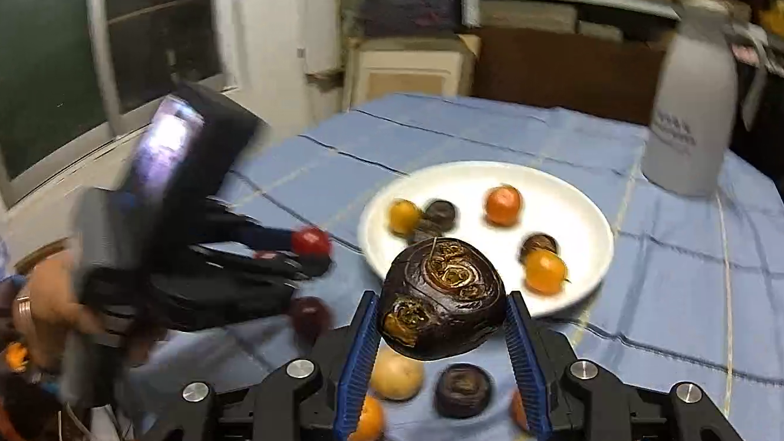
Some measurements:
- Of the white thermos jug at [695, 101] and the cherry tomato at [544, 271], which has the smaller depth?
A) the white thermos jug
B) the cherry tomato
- B
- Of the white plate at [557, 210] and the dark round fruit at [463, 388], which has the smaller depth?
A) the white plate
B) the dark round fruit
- B
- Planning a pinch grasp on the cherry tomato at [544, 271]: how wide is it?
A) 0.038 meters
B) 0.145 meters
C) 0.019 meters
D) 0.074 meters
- A
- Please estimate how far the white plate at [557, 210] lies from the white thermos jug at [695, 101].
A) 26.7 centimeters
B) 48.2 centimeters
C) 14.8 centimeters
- A
